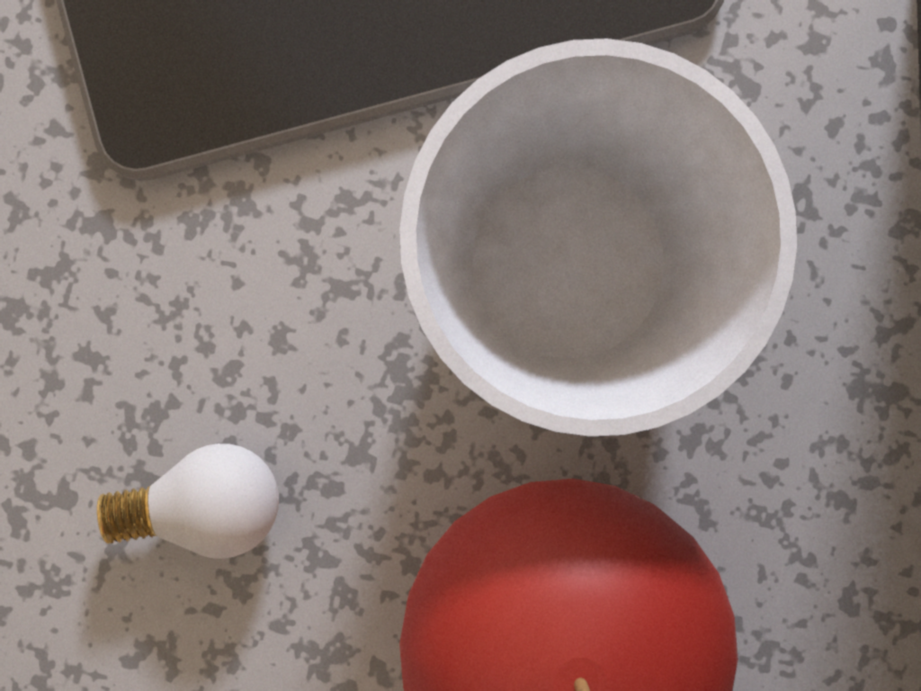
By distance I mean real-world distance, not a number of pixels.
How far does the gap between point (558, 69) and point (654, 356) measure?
6.9 centimetres

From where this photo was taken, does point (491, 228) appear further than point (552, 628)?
Yes

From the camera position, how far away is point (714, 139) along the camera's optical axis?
0.874 feet

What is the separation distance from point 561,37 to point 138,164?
0.103m

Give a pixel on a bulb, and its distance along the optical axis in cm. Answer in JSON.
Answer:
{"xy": [199, 504], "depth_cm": 30.2}

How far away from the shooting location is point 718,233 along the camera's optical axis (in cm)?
28.6

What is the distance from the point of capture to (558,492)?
28.5 centimetres

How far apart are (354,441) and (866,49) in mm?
154

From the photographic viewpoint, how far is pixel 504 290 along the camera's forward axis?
324mm

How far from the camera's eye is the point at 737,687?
328mm

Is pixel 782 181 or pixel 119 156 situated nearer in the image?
pixel 782 181

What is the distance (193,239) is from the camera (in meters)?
0.328

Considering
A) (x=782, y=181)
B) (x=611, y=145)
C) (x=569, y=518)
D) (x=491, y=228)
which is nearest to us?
(x=782, y=181)

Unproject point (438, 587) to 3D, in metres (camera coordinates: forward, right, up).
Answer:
(0.278, -0.004, -0.049)

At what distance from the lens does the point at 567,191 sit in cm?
32.4

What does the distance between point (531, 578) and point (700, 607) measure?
1.38 inches

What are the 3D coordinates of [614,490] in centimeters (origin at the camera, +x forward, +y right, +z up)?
(28.9, 3.3, -3.1)

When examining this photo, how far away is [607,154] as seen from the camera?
0.310m
